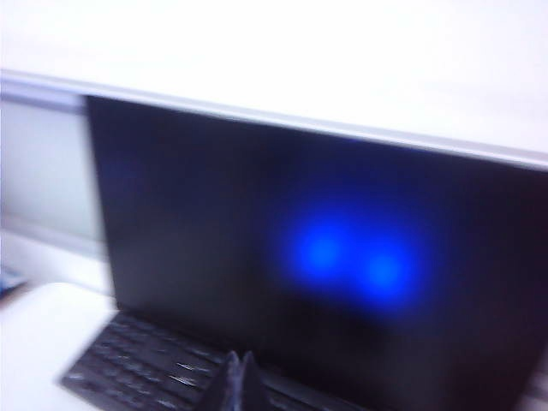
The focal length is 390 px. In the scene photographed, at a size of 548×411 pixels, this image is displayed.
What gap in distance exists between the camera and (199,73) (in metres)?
0.493

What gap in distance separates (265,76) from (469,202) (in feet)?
0.876

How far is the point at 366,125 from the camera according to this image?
1.459ft

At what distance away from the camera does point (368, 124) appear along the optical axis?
1.454 ft

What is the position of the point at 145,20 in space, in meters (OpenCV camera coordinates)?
(-0.168, -0.230, 0.491)

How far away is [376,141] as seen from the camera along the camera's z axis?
0.342 metres

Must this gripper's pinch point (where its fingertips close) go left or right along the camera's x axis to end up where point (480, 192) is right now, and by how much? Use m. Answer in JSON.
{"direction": "right", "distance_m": 0.176}

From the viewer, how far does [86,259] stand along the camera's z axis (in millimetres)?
730

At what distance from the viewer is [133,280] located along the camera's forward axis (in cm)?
56.9

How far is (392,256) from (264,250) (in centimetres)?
14.2

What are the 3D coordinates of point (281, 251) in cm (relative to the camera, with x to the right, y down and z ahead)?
(0.3, 5.2, 43.2)

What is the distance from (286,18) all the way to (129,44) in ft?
0.721

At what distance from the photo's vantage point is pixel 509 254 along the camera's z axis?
13.18 inches

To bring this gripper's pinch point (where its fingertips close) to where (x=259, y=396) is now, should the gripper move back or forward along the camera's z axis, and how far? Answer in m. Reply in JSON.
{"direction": "back", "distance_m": 0.018}

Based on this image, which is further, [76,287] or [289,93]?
[76,287]

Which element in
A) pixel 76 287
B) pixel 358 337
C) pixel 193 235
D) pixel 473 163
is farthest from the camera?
pixel 76 287

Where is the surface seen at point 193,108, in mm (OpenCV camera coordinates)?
(-89, -100, 407)

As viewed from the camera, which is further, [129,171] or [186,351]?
[186,351]

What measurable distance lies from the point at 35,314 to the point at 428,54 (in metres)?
0.741

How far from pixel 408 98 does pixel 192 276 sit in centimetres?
34.0

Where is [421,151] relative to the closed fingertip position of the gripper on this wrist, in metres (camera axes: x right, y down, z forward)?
(0.129, -0.081, 0.234)

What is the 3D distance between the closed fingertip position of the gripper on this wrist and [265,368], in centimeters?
48.0

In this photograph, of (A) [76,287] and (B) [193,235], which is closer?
(B) [193,235]

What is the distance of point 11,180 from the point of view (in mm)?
739

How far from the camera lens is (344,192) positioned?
0.370 m

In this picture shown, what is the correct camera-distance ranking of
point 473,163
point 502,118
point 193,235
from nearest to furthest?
point 473,163
point 502,118
point 193,235

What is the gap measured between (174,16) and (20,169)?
454mm
